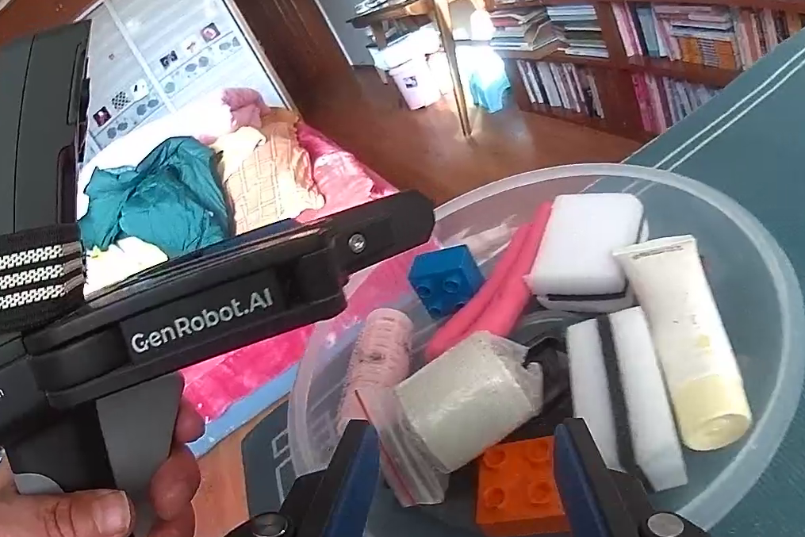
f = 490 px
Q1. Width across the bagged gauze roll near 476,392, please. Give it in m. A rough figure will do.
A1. 0.04

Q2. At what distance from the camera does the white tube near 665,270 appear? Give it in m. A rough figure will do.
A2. 0.18

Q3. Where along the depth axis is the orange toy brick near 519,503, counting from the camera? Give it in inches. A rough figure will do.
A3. 6

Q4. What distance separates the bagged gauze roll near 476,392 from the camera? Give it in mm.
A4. 160

